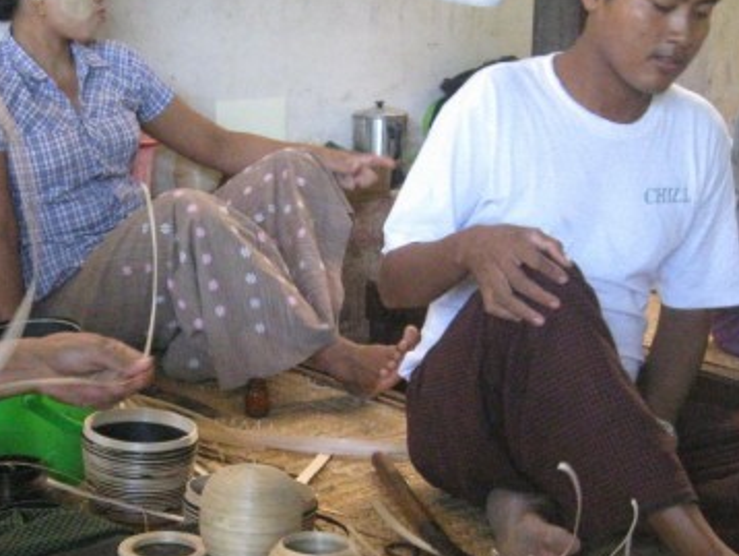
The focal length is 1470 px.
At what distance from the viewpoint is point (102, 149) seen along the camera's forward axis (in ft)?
14.9

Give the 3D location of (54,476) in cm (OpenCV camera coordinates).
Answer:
(-73, 46, 338)

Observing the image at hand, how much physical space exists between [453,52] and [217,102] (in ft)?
4.28

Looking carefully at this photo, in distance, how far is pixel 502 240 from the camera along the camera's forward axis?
2.94 metres

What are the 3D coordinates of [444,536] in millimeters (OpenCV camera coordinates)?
(166, 568, 3239)

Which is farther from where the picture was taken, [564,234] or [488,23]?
[488,23]

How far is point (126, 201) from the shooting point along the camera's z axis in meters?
4.61

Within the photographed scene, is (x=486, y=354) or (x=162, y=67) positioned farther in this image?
(x=162, y=67)

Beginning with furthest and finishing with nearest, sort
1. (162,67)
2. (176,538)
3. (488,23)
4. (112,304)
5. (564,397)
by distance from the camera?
(488,23) → (162,67) → (112,304) → (564,397) → (176,538)

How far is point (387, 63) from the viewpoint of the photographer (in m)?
6.46

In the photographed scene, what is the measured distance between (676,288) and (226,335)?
1411 millimetres

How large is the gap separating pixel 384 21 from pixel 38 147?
2379mm

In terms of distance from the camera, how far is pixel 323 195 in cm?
469

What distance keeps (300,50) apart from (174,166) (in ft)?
3.69

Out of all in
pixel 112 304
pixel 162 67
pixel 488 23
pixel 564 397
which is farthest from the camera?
pixel 488 23

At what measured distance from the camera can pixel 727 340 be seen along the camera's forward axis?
4.37m

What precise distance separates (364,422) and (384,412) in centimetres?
11

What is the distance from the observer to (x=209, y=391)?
4.50 meters

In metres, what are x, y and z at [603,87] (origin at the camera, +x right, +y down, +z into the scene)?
(0.50, -0.41, 3.27)

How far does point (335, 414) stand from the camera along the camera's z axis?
4302 mm

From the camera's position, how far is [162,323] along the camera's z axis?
443 cm

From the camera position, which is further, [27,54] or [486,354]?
[27,54]

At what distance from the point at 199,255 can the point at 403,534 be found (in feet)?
4.59
